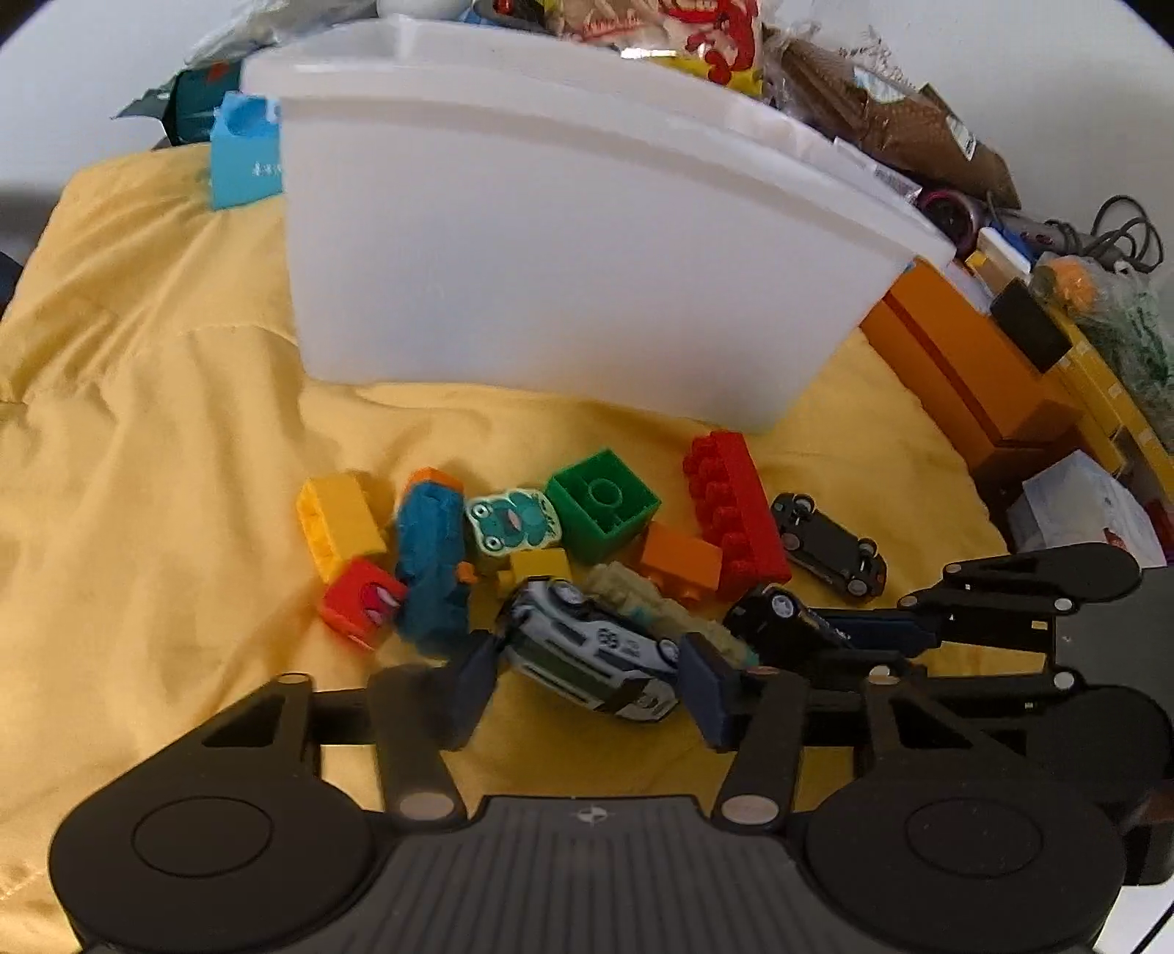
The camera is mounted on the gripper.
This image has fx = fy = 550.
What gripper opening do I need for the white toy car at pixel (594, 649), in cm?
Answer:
2.9 cm
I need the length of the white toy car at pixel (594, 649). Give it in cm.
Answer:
5.8 cm
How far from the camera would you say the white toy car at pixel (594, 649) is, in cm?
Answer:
14.7 cm
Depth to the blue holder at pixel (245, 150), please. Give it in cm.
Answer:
23.1 cm
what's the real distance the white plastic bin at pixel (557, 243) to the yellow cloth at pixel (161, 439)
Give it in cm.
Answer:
16.5 cm
